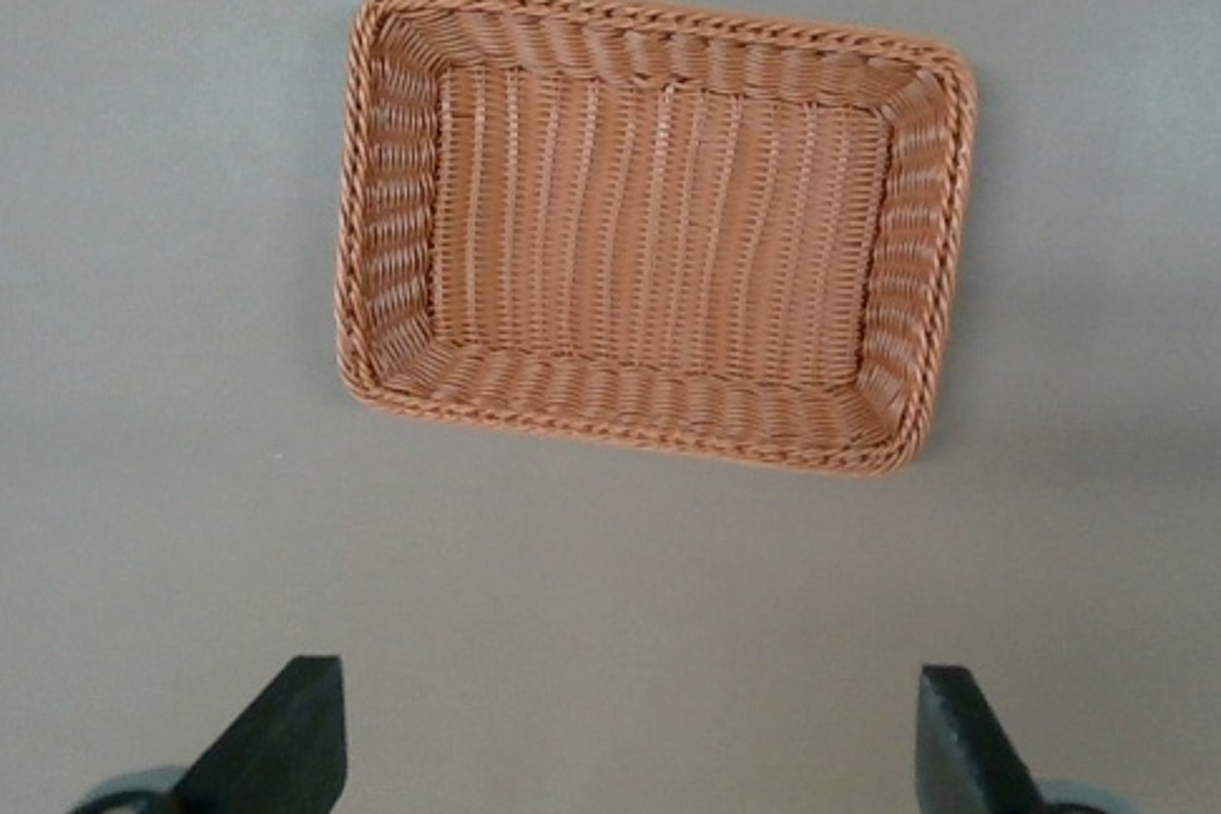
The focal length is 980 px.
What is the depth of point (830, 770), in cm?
66.3
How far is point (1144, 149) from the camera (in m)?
0.585
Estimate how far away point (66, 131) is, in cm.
61.1
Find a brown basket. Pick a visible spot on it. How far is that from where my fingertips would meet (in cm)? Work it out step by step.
Where the fingertips would meet: pixel (632, 718), depth ≈ 16.4 cm
Brown basket: pixel (644, 224), depth ≈ 60.2 cm
Forward = object depth - fingertip depth = 60.2 - 16.4 = 43.8 cm
Right of the fingertips ≈ -2.0 cm
Down from the fingertips ≈ -13.9 cm
Straight-line distance = √(forward² + right² + down²) = √(43.8² + (-2.0)² + (-13.9)²) = 46.0 cm
